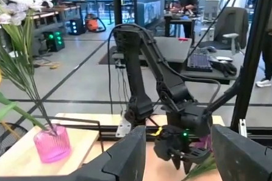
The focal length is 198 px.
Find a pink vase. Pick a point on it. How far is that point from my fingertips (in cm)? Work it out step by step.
Where the fingertips would meet: at (177, 131), depth ≈ 11.0 cm
Pink vase: at (52, 144), depth ≈ 44.5 cm
Ahead = object depth − fingertip depth = 44.5 − 11.0 = 33.5 cm
Right of the fingertips ≈ -25.1 cm
Down from the fingertips ≈ 9.1 cm
Distance = √(ahead² + right² + down²) = √(33.5² + (-25.1)² + 9.1²) = 42.8 cm
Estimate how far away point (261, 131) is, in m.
0.770
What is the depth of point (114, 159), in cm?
6.7
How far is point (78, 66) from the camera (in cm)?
387.3
